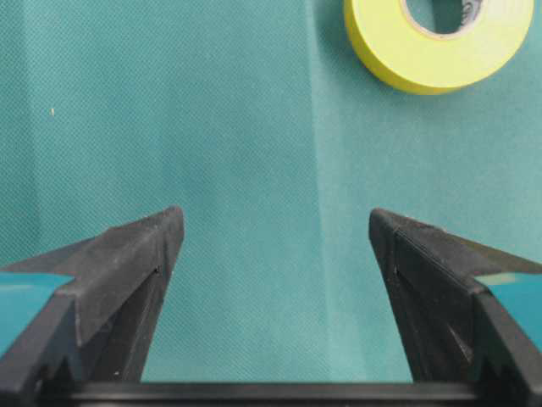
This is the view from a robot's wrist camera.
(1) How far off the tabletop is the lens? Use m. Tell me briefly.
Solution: It's 0.231 m up.
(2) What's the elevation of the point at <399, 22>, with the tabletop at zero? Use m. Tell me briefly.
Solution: Its height is 0.018 m.
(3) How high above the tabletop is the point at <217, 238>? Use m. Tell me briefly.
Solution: It's 0.000 m up.
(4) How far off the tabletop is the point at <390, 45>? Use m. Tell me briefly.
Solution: It's 0.018 m up.
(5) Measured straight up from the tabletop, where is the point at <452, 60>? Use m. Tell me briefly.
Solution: Its height is 0.018 m.
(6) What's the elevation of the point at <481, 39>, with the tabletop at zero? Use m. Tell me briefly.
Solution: Its height is 0.018 m.
